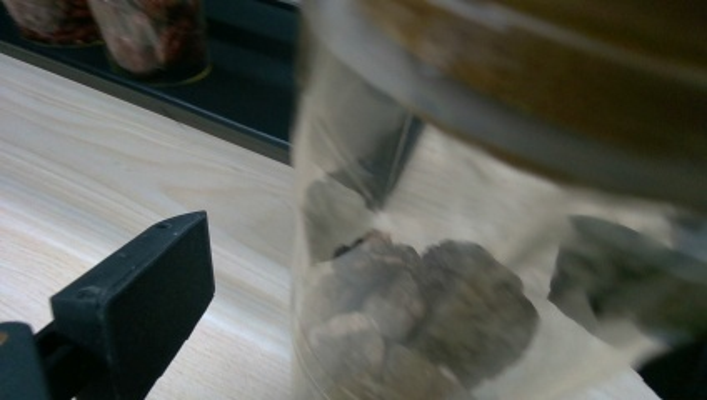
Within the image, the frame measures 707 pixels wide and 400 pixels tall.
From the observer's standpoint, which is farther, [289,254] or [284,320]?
[289,254]

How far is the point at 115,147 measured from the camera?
218mm

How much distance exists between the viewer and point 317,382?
0.135m

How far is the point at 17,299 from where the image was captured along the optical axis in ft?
0.490

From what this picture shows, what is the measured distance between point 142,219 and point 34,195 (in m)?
0.058

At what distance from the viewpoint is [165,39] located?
0.231 metres

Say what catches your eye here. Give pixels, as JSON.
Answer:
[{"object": "close jar", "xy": [466, 250]}]

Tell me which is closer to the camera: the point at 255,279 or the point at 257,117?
the point at 255,279

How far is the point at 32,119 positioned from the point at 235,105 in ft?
0.407

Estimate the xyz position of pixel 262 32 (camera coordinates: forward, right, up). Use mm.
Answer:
(317, -79, 147)

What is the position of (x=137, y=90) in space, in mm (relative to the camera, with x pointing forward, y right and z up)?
(244, -146, 74)

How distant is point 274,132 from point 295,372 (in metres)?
0.145

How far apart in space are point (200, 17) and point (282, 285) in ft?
0.636

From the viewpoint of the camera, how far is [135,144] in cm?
22.2

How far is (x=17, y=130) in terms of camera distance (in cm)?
21.7

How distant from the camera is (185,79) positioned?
9.90 inches

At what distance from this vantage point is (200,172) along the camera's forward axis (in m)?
0.213

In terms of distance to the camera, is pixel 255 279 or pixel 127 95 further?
pixel 127 95
